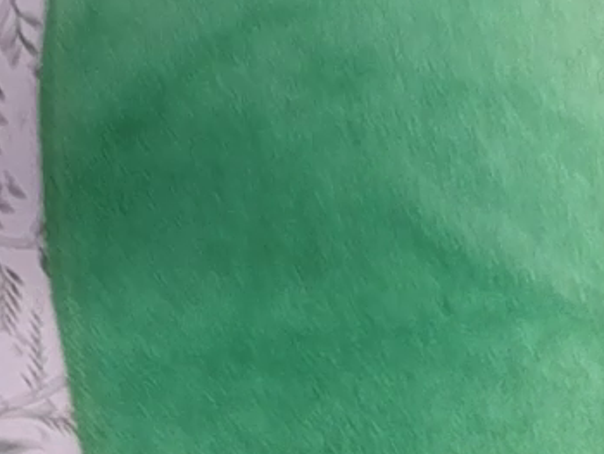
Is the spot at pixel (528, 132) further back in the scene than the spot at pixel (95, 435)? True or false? True.
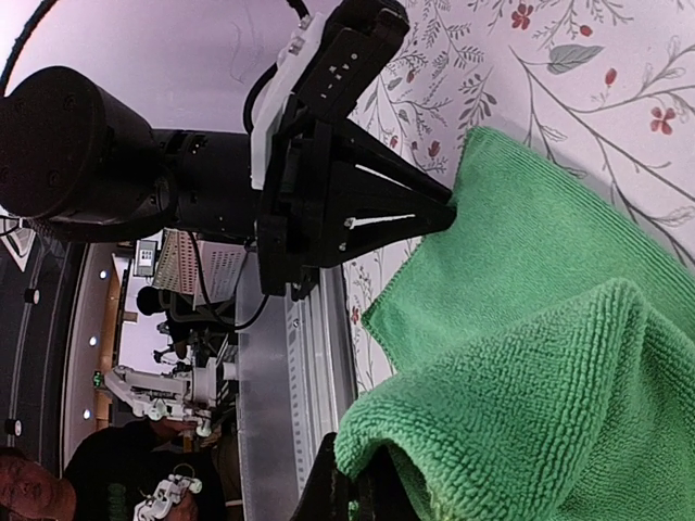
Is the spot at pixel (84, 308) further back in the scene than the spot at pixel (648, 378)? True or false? True.
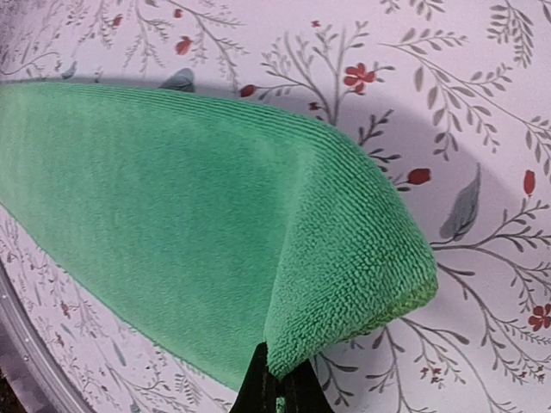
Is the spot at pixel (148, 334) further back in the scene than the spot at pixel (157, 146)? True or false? True.
